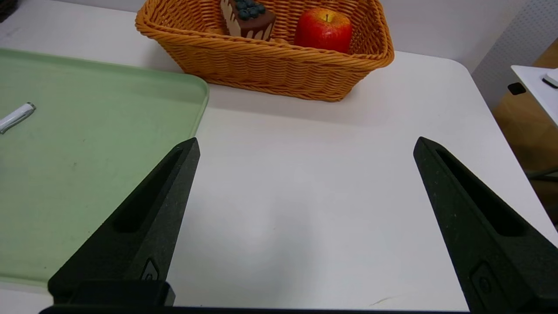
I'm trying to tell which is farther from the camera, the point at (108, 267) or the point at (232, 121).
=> the point at (232, 121)
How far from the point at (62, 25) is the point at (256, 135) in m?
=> 0.376 m
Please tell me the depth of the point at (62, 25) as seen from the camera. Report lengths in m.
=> 0.441 m
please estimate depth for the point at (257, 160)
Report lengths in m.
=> 0.316 m
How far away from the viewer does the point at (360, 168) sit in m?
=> 0.325 m
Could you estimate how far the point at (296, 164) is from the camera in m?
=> 0.318 m
